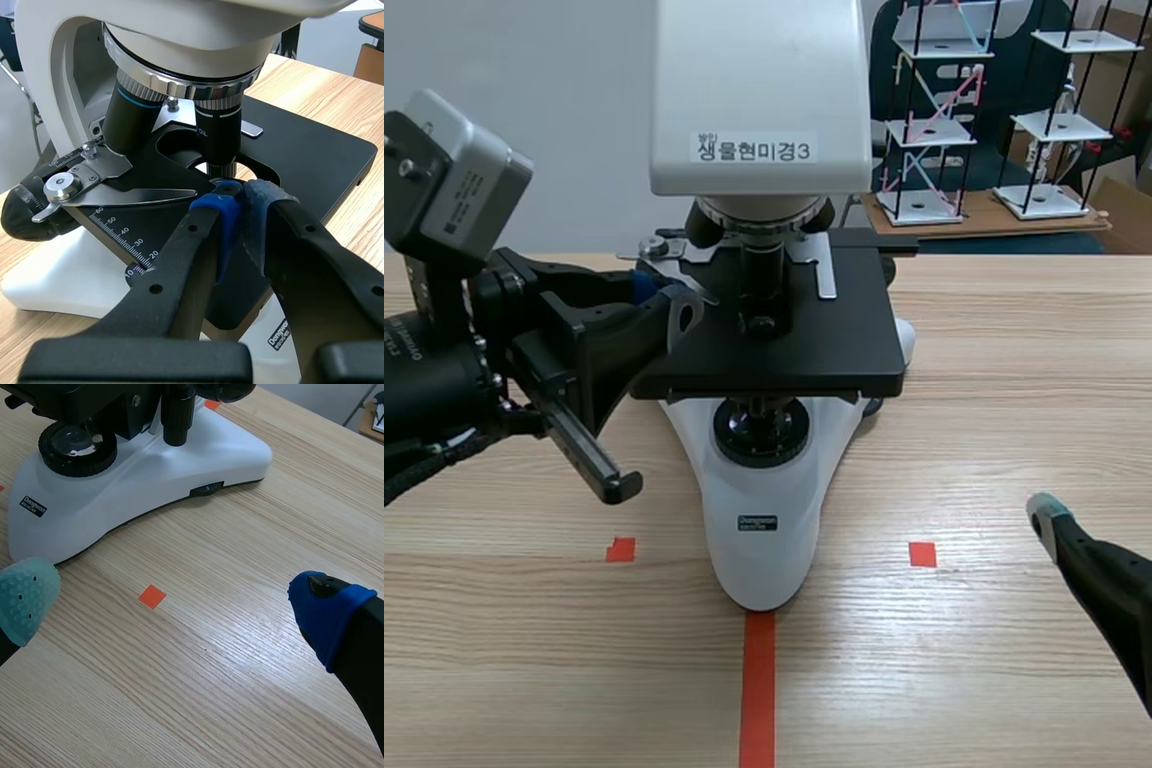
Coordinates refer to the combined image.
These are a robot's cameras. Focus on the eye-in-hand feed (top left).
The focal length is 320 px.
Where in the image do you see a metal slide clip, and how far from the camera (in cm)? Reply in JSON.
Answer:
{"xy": [88, 181], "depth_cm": 16.8}

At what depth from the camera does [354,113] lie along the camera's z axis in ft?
1.688

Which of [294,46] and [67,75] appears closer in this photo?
[67,75]

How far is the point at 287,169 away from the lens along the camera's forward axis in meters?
0.164

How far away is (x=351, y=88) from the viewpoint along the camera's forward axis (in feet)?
1.882

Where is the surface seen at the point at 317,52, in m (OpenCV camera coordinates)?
(0.632, -0.707, 1.550)

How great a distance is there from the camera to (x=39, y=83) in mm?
182

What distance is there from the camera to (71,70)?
174 millimetres

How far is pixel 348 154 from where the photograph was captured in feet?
0.548

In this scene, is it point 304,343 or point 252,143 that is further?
point 252,143

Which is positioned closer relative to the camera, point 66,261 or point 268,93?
point 66,261

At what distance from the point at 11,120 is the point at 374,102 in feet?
4.172

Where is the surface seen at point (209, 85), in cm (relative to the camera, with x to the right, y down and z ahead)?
(0.7, -3.9, 11.7)

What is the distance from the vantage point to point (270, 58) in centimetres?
68.8

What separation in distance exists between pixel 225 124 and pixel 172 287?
9.2 centimetres

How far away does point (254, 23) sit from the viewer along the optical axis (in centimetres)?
8.9

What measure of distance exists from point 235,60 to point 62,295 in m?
0.257

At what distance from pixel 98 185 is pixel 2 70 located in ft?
4.198
